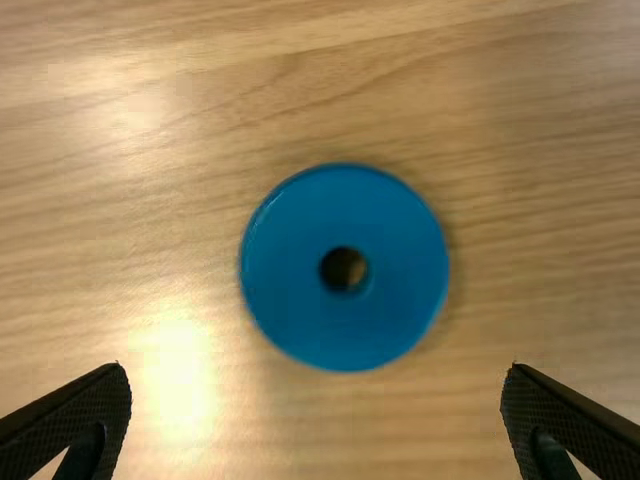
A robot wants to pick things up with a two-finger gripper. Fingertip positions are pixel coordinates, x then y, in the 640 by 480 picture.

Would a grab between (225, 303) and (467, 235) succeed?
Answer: Yes

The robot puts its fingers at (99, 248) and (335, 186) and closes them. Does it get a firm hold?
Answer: No

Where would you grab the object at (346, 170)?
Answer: [[219, 290], [468, 239]]

